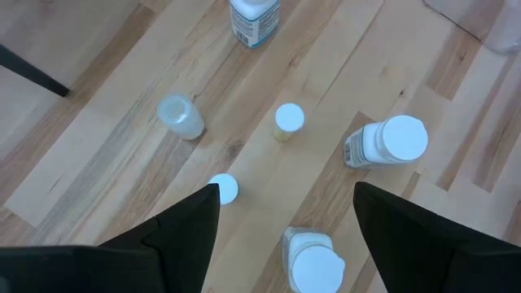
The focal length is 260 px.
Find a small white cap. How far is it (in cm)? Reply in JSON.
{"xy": [229, 186], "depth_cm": 22.6}
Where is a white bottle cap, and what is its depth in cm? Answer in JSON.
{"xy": [317, 271], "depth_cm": 19.6}
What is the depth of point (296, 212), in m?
0.286
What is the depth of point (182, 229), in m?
0.069
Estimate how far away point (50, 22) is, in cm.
30.9
